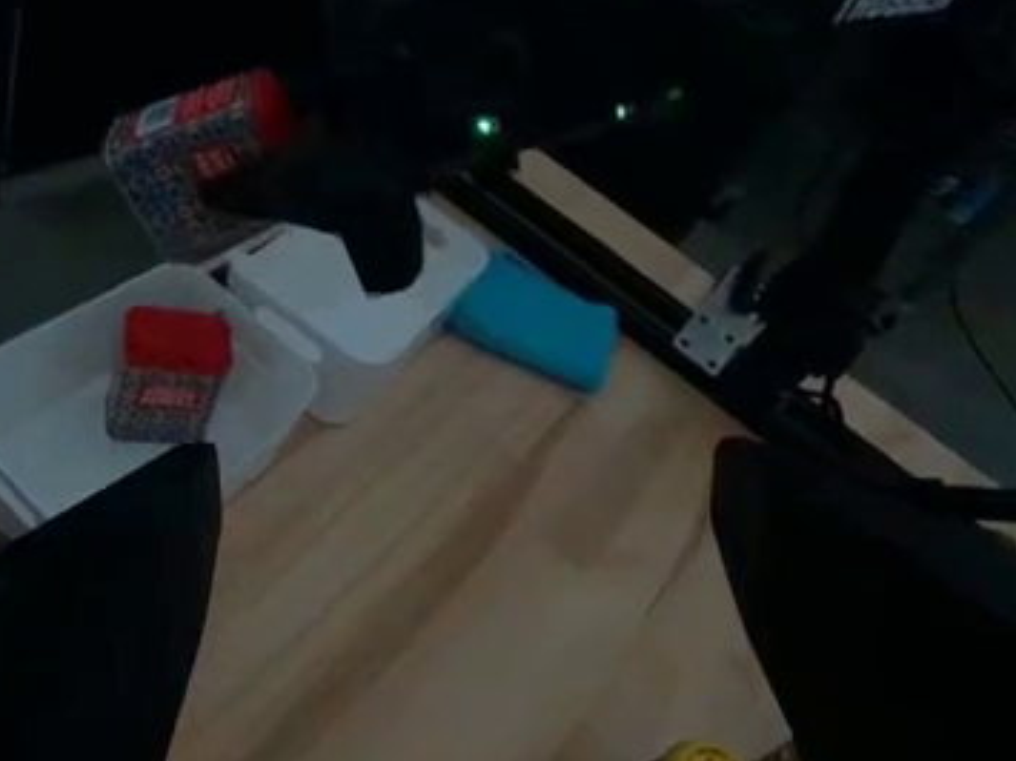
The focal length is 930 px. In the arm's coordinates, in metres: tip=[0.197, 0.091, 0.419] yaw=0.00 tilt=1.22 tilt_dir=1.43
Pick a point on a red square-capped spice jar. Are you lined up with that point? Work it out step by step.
Red square-capped spice jar: at (198, 144)
Spot straight below the gripper: below the picture
Gap right in the picture ~ -0.045 m
Gap up in the picture ~ 0.303 m
Picture right, in the arm's axes = (cos(yaw), sin(yaw)) = (cos(0.00), sin(0.00)) = (1.000, 0.000)
Picture up, in the arm's axes = (-sin(yaw), cos(yaw)) = (0.000, 1.000)
Move = gap right * picture right + gap up * picture up = -0.045 * (1.000, 0.000) + 0.303 * (0.000, 1.000) = (-0.045, 0.303) m
Goal = tip + move = (0.197, 0.091) + (-0.045, 0.303) = (0.152, 0.394) m
Distance to move = sqrt((-0.045)**2 + 0.303**2) = 0.306 m
Lined up (within 0.02 m)? 0.306 >= 0.02, so no
